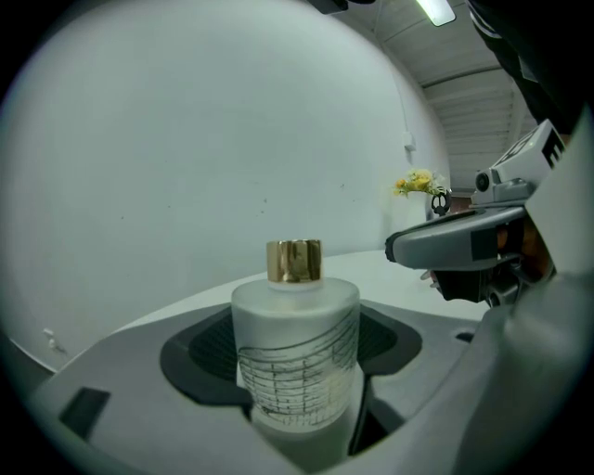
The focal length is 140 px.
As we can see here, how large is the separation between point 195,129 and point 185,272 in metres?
0.304

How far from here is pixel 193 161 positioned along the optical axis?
22.6cm

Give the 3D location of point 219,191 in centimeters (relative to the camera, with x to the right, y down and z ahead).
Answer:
(-16.0, -9.2, 26.0)

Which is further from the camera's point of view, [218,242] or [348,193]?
[348,193]

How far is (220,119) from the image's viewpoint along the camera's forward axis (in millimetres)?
232

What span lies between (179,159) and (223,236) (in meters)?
0.187

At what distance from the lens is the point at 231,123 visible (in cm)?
24.5

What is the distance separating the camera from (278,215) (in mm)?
327

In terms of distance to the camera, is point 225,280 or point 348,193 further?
point 348,193

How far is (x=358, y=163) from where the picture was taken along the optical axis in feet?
1.419

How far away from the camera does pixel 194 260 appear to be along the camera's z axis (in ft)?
0.825

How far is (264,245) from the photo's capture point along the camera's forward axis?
31.8 cm

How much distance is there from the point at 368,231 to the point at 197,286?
0.558 m

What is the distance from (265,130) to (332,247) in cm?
36.5

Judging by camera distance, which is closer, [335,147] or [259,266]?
[259,266]

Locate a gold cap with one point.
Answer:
(294, 261)

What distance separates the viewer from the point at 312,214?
1.213ft

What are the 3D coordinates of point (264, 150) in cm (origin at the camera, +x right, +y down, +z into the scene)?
(-7.4, -19.8, 29.0)
